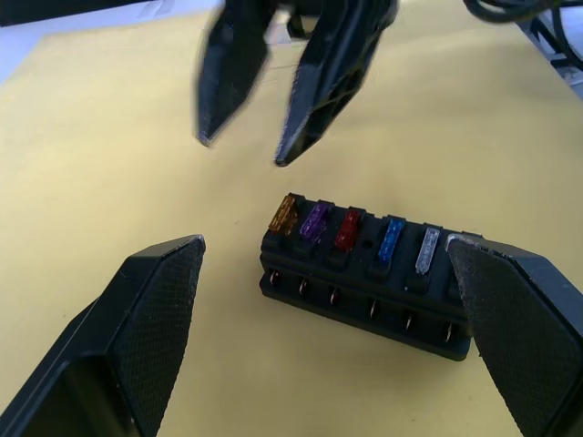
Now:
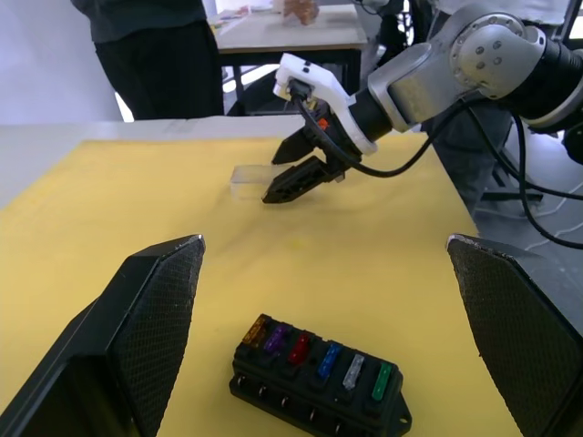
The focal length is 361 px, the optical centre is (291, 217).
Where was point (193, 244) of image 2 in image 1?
on the gripper
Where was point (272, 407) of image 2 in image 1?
[318, 306]
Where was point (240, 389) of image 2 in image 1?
[273, 288]
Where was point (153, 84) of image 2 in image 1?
out of view
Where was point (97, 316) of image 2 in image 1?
on the gripper
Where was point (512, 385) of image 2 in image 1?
on the gripper
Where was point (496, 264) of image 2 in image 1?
on the gripper
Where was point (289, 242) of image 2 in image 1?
hidden
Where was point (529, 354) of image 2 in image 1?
on the gripper
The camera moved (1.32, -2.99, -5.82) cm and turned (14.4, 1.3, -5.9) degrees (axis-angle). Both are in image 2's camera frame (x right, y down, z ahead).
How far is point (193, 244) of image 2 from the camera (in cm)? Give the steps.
Same point in image 1: it moves with the camera, so can't triangulate
Depth by eye: about 9.5 cm
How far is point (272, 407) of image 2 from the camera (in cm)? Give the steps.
Same point in image 1: (318, 306)
Lens distortion: small
Corrected for the turn = (318, 306) rotated by (-14.4, -1.3, 5.9) degrees = (297, 413)
Disparity in x = 297 - 272 = 25 px
Pixels from centre = 297 - 291 = 6 px
Depth = (focal length * move right - pixels from centre * move ahead) / disparity = (361 * 1.32 - 6 * (-5.82)) / 25 = (476.52 - (-34.92)) / 25 = 511.44 / 25 = 20.5 cm
